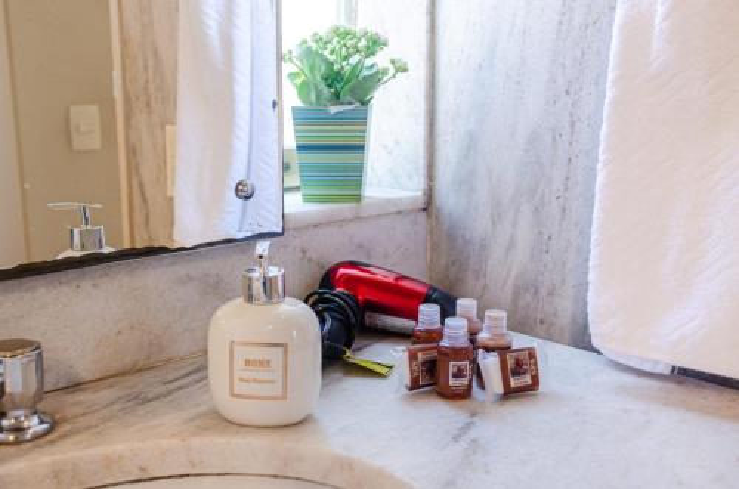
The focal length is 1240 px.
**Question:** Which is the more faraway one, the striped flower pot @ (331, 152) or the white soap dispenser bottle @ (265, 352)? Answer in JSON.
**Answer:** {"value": "striped flower pot"}

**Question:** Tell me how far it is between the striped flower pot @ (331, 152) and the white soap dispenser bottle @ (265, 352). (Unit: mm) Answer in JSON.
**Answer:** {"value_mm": 377}

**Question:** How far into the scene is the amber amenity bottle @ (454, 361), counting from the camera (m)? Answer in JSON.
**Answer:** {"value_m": 1.208}

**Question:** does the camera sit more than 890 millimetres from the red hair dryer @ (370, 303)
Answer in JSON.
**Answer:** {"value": true}

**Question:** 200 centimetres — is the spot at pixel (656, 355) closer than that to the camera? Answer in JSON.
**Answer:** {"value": true}

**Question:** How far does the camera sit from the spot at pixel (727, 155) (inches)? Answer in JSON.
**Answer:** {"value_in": 46.9}

